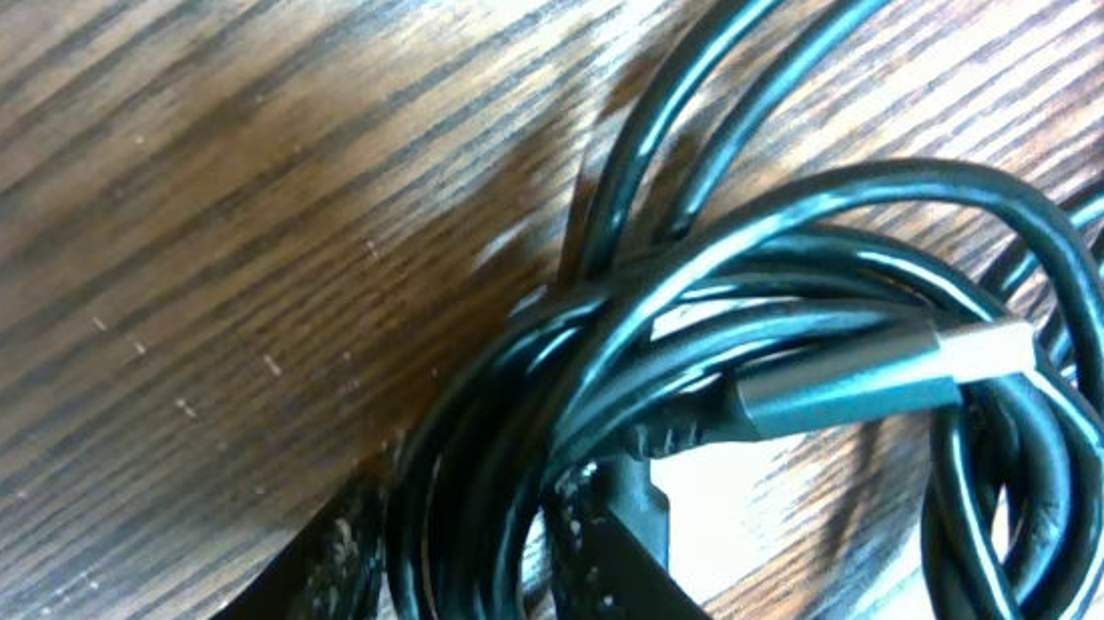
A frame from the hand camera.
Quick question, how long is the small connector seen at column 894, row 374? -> 3.5 cm.
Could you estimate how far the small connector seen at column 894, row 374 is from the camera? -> Close to 7.3 cm.
